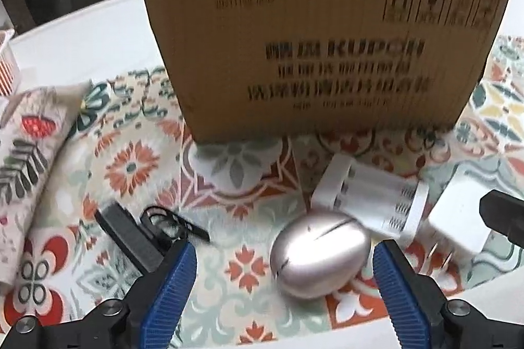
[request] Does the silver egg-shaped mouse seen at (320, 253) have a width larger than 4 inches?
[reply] Nope.
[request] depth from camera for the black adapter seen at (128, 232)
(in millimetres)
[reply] 187
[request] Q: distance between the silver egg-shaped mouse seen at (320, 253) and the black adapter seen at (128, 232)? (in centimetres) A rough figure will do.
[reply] 12
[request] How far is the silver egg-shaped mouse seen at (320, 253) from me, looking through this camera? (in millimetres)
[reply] 174
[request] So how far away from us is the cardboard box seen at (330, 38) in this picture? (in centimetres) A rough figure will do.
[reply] 18
